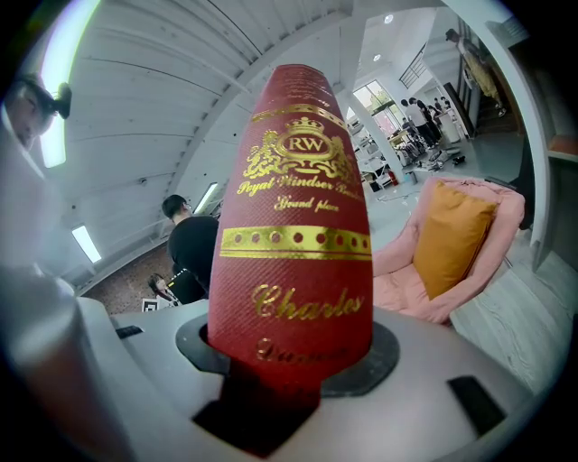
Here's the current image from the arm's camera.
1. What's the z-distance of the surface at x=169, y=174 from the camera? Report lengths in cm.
around 187.4 cm
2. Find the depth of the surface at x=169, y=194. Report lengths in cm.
around 219.9 cm
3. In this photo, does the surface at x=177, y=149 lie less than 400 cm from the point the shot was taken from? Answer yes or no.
yes
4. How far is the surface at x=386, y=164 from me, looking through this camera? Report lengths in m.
around 3.079 m
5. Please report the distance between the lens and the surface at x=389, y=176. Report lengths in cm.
around 304.2 cm
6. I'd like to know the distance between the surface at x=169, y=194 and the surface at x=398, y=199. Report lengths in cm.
around 468.1 cm
